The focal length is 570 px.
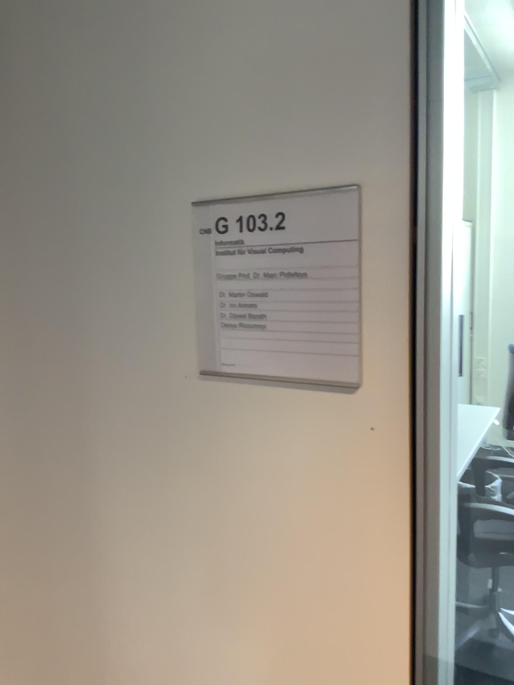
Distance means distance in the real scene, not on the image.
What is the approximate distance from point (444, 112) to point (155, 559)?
2.24 ft

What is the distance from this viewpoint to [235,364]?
695 millimetres

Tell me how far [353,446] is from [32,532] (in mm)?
614

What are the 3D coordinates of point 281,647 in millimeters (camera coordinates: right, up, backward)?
(32, -394, -716)

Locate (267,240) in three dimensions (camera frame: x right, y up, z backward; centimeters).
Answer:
(1, 11, -65)

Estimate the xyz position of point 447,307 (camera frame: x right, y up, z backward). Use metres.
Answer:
(0.20, 0.03, -0.59)

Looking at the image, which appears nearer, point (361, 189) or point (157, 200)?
point (361, 189)

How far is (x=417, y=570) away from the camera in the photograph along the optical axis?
614 mm

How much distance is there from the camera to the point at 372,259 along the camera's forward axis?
1.95 feet

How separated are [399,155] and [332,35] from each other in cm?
15

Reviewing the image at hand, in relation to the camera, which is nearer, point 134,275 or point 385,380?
point 385,380

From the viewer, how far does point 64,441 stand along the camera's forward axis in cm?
88

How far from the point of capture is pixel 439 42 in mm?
581

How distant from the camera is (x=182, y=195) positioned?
2.31ft

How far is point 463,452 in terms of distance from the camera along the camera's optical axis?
6.70 ft

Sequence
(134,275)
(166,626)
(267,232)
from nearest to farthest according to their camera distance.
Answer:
(267,232) < (134,275) < (166,626)

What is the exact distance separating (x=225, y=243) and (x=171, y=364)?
0.59ft

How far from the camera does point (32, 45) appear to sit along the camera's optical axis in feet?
2.64

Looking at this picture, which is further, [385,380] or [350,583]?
[350,583]

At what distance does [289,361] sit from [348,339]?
3.1 inches

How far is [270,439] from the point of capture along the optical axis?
69 centimetres

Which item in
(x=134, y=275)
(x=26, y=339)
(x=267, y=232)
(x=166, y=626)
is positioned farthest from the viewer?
(x=26, y=339)

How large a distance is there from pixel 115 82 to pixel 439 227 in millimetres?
458
